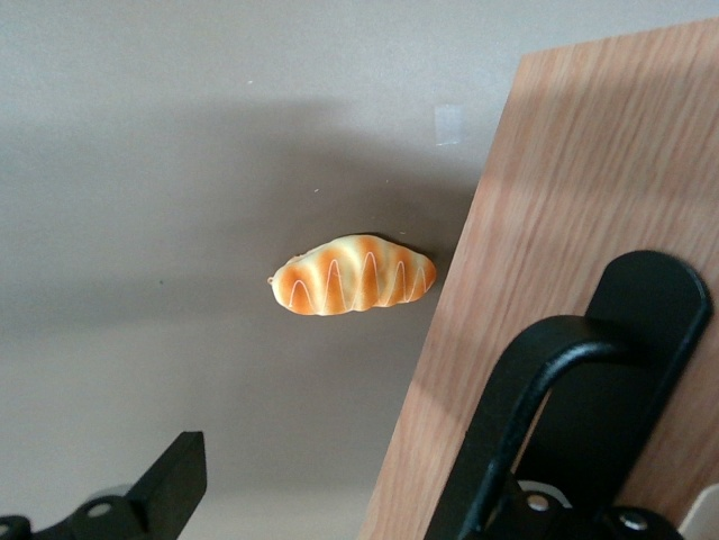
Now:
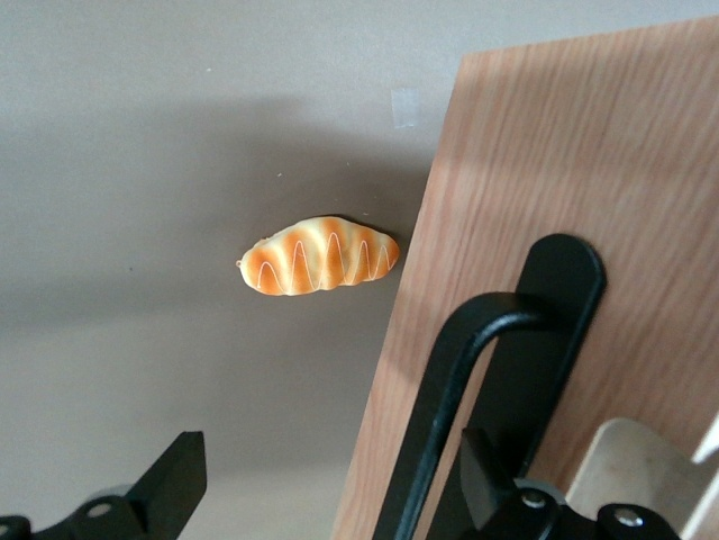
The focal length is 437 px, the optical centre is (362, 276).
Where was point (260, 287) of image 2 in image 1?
[291, 306]
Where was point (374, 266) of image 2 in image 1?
[410, 287]
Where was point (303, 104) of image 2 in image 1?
[344, 118]
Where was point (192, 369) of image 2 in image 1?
[217, 387]
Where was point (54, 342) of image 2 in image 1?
[80, 353]
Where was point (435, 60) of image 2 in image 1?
[482, 76]
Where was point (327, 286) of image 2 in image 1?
[361, 307]
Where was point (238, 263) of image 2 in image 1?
[270, 280]
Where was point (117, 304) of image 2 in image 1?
[145, 317]
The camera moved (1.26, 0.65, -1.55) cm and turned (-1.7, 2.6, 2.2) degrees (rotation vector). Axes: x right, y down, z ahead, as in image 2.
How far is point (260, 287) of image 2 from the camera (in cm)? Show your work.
In image 1: (291, 306)
Lens distortion: small
Without the rotation = (291, 306) rotated by (1.7, -2.6, -2.2) degrees = (272, 296)
Disparity in x = 272 - 260 = 12 px
Pixels from centre = 272 - 362 = -90 px
Depth = (focal length · move right - pixels from centre · move ahead) / disparity = (437 · 1.26 - (-90) · (-1.55)) / 12 = (550.62 - 139.5) / 12 = 411.12 / 12 = 34.3 cm
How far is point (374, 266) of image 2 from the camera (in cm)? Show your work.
In image 1: (410, 287)
Lens distortion: small
Without the rotation = (410, 287) rotated by (1.7, -2.6, -2.2) degrees = (390, 273)
Disparity in x = 390 - 374 = 16 px
Pixels from centre = 390 - 362 = 28 px
Depth = (focal length · move right - pixels from centre · move ahead) / disparity = (437 · 1.26 - 28 · (-1.55)) / 16 = (550.62 - (-43.4)) / 16 = 594.02 / 16 = 37.1 cm
